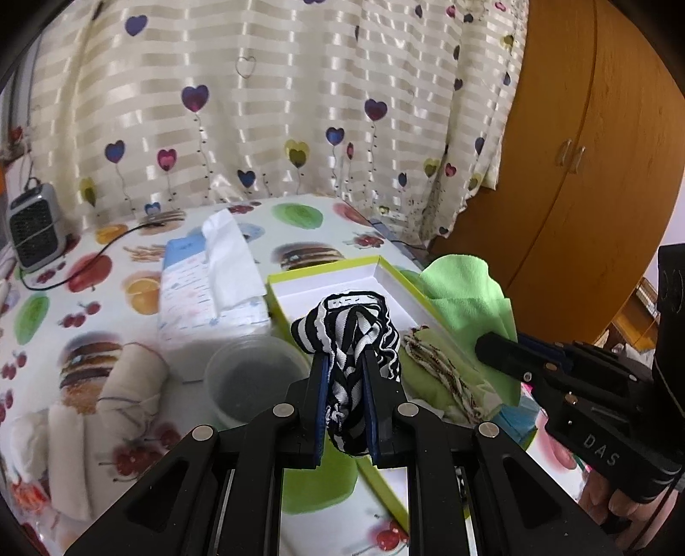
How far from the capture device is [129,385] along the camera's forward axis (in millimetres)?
132

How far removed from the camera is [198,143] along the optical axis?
44.7 centimetres

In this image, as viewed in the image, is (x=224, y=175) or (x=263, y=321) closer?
(x=263, y=321)

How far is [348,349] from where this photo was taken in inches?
4.45

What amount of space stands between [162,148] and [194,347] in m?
0.474

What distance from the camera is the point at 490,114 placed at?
0.617 m

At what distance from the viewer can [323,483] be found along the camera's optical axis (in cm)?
11.0

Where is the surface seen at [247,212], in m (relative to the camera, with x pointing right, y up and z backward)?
(-0.166, 0.137, -0.430)

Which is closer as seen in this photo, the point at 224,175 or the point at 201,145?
the point at 201,145

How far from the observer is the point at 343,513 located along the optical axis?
0.139 m

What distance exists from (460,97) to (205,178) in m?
0.795

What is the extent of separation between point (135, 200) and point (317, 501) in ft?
1.937

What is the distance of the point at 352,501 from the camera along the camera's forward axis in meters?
0.147

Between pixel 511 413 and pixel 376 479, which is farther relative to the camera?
pixel 511 413

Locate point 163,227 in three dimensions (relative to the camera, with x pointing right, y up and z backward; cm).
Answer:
(-29.6, 10.5, -35.5)

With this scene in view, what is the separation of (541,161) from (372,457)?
97.3 centimetres

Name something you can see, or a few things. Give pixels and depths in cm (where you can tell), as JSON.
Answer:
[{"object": "translucent tub", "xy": [253, 381], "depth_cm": 15.0}, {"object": "tissue pack", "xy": [214, 291], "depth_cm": 17.5}, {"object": "black-and-white striped cloth", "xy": [349, 321], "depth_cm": 11.9}, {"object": "small heater", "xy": [34, 231]}, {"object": "rolled green patterned cloth", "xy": [433, 364], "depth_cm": 20.1}]

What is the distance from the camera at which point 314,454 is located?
0.220 feet
